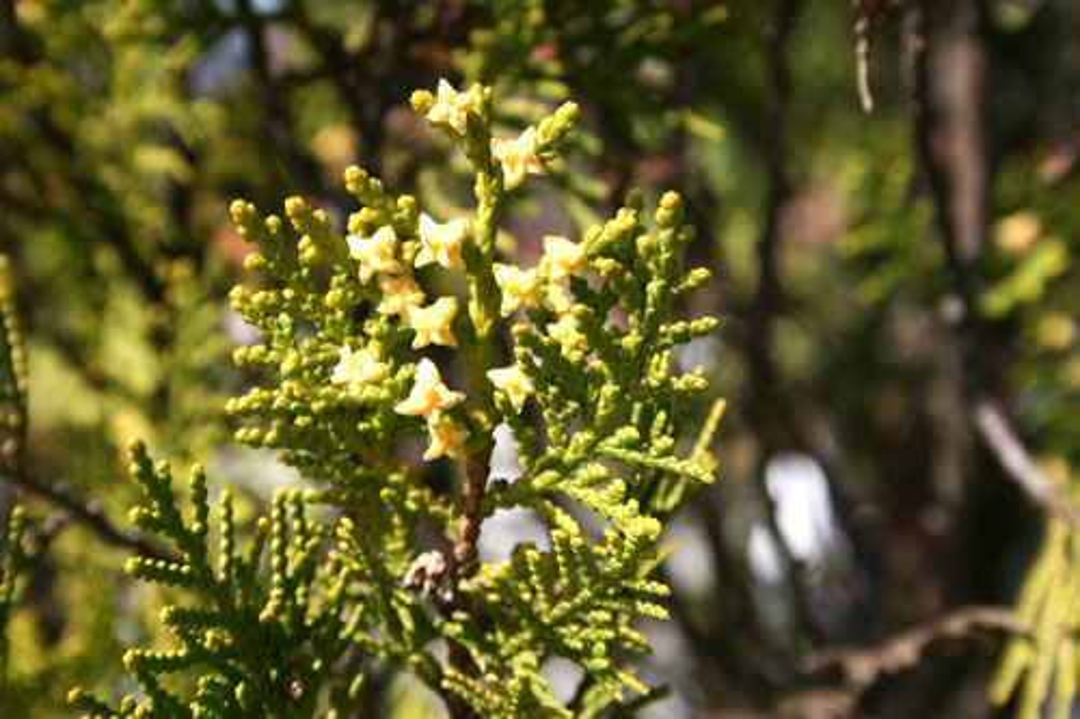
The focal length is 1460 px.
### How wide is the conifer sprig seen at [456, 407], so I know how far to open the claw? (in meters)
0.052 meters

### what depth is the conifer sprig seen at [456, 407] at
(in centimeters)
14.8 centimeters

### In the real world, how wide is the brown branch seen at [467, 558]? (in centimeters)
0.2 centimeters

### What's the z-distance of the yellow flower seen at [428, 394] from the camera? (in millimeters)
138 millimeters

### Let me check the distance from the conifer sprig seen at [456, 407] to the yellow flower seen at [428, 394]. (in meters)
0.010 meters

